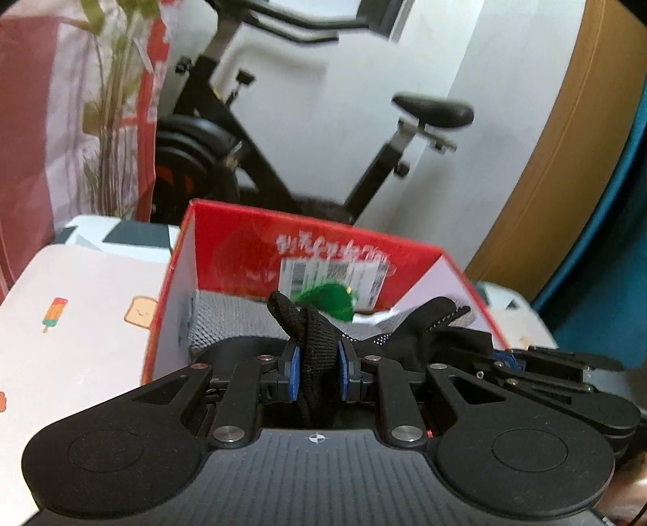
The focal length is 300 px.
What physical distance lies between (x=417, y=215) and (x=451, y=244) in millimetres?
270

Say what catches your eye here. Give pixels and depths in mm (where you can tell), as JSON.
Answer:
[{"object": "red box", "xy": [174, 308], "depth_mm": 197}, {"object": "black glove", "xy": [409, 336]}]

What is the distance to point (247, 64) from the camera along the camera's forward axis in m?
0.846

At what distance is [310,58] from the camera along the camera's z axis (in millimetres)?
861

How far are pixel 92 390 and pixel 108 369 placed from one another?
0.098ft

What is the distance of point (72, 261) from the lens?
12.25 inches

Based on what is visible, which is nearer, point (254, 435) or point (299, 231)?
point (254, 435)

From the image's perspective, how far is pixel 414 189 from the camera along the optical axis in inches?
45.78

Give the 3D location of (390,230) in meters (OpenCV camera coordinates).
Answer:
(0.323, -0.189, 1.316)

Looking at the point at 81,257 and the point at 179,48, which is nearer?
the point at 81,257

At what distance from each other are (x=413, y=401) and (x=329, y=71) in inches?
43.76

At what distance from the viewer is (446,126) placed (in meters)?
0.717

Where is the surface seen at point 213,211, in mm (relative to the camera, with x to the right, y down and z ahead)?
(-103, -60, 279)

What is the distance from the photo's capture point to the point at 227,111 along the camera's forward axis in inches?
27.73

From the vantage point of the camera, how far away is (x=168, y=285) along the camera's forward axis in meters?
0.187

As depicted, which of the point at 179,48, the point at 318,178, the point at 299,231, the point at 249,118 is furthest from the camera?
the point at 318,178

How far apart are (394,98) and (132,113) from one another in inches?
26.87

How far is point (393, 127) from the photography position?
1.045m
